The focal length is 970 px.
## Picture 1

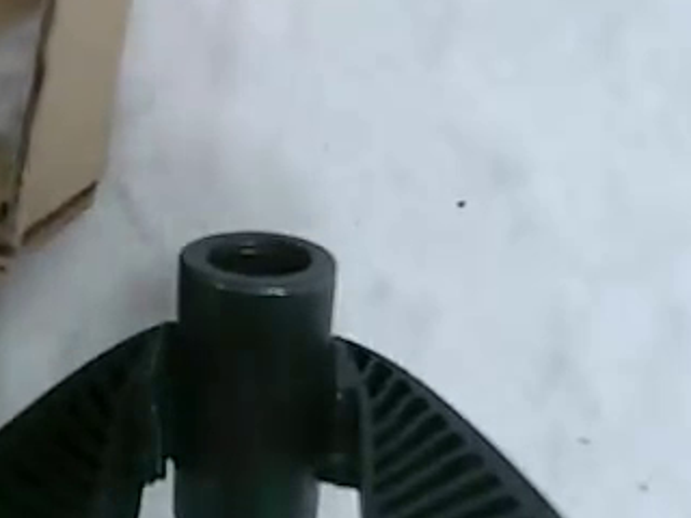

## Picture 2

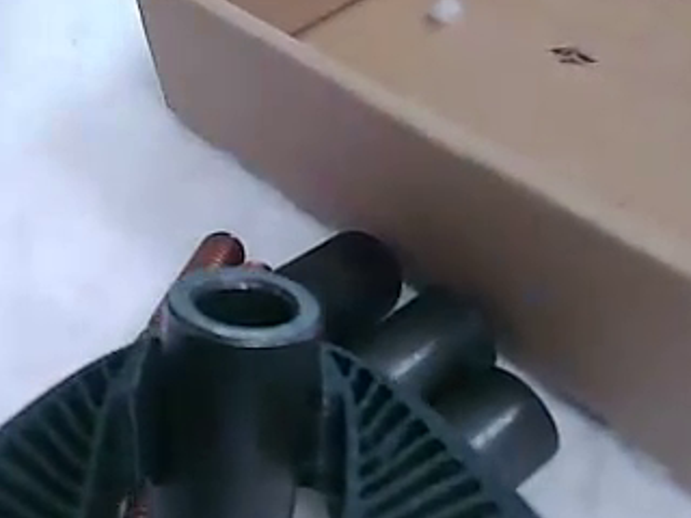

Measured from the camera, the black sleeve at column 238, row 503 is 118mm away.
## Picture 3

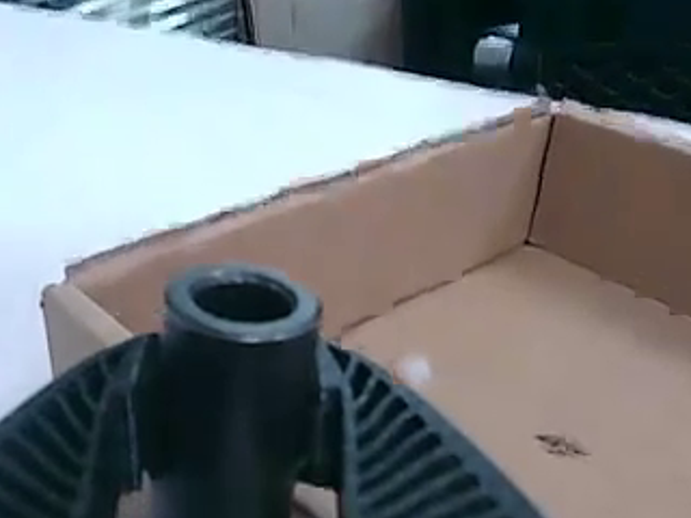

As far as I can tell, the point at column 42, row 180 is 310mm from the camera.
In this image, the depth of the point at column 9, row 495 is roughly 95mm.
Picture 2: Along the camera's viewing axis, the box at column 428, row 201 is 169mm out.
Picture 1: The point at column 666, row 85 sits 122mm from the camera.
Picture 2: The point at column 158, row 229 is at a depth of 211mm.
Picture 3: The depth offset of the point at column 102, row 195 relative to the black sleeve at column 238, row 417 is 188mm.
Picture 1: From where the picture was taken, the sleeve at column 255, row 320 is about 109mm away.
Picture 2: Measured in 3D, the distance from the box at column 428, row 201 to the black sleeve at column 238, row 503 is 69mm.
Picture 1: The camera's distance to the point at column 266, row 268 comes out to 120mm.
